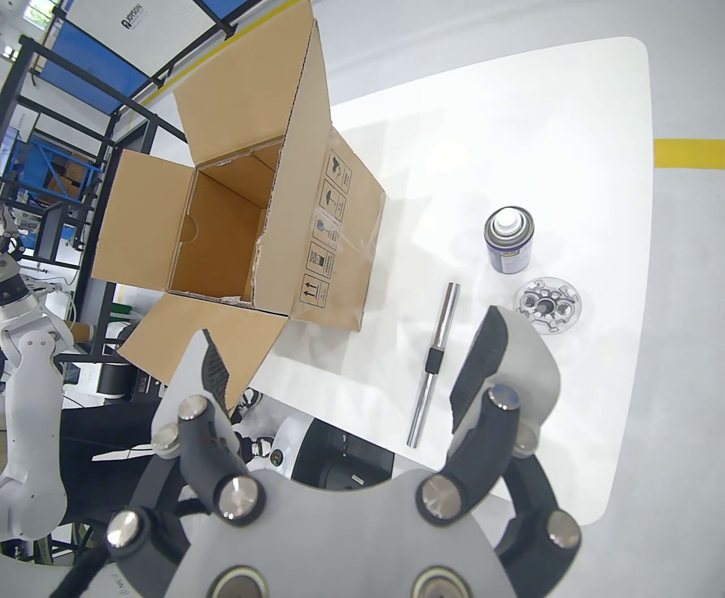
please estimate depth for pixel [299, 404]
47.7 cm
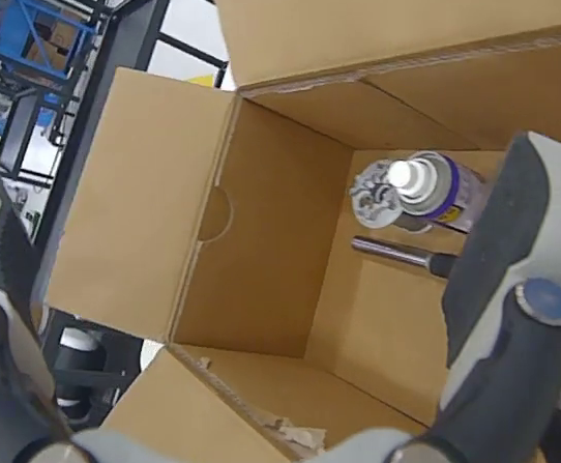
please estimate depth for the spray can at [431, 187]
34.2 cm
